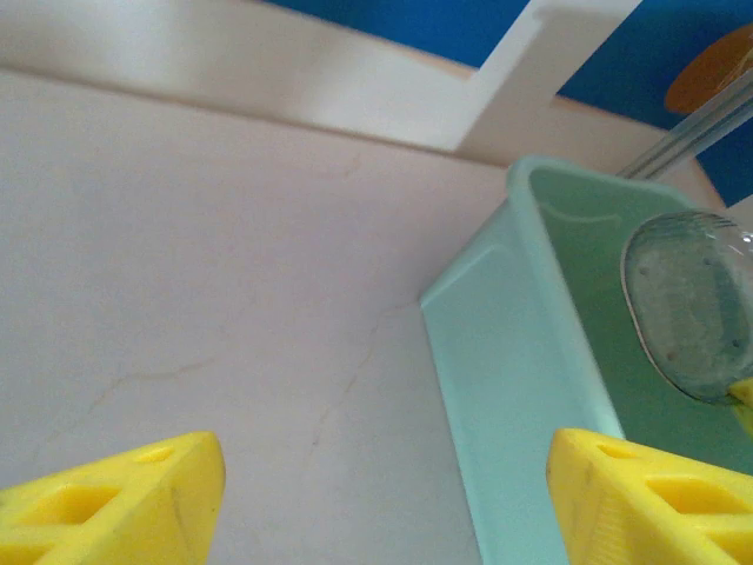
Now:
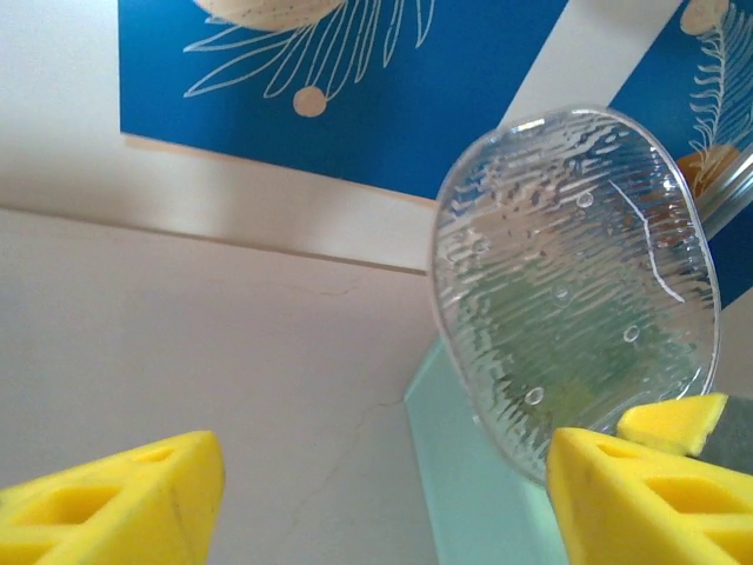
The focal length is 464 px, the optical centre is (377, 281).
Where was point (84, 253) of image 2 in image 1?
[8, 116]
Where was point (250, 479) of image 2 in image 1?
[263, 399]
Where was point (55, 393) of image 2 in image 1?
[11, 311]
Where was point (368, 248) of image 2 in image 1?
[371, 119]
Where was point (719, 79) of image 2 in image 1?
out of view
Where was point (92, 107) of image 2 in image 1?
out of view
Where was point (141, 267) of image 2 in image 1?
[93, 138]
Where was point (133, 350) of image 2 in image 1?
[102, 250]
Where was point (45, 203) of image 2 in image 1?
out of view
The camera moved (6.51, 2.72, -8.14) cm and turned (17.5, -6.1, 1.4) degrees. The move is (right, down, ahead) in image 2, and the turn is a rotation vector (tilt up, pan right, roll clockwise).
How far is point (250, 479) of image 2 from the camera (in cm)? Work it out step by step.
In image 1: (263, 399)
Lens distortion: small
With the camera's turn undone = (263, 399) rotated by (-17.5, 6.1, -1.4) degrees = (308, 566)
Disparity in y = 566 − 479 = 87 px
Pixels from centre = 566 − 281 = 285 px
Depth = (focal length × move down − pixels from centre × move ahead) ÷ disparity = (464 × 2.72 − 285 × (-8.14)) ÷ 87 = (1262.08 − (-2319.9)) ÷ 87 = 3581.98 ÷ 87 = 41.2 cm
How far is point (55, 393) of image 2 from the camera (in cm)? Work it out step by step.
In image 1: (11, 311)
Lens distortion: small
With the camera's turn undone = (11, 311) rotated by (-17.5, 6.1, -1.4) degrees = (66, 461)
Disparity in y = 461 − 393 = 68 px
Pixels from centre = 461 − 281 = 180 px
Depth = (focal length × move down − pixels from centre × move ahead) ÷ disparity = (464 × 2.72 − 180 × (-8.14)) ÷ 68 = (1262.08 − (-1465.2)) ÷ 68 = 2727.28 ÷ 68 = 40.1 cm
